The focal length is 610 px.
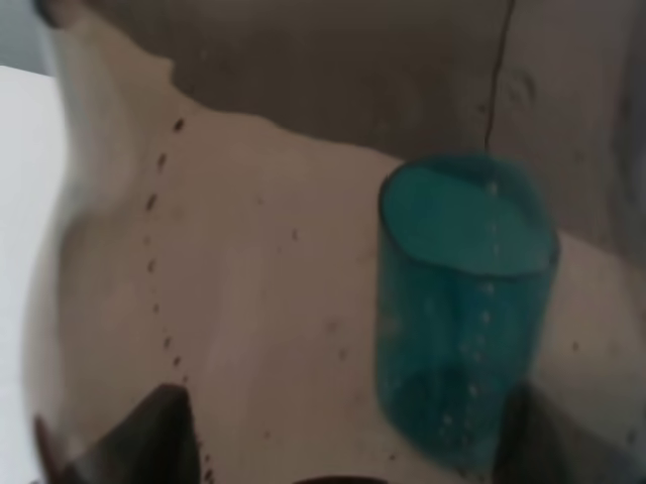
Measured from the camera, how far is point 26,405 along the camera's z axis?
0.279 metres

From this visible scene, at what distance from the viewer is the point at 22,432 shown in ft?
0.885

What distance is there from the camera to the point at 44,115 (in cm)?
47.0

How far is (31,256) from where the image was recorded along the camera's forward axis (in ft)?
1.144

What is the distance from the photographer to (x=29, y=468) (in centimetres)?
25.7

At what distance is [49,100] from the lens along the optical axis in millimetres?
488

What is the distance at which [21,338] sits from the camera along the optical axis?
306 mm
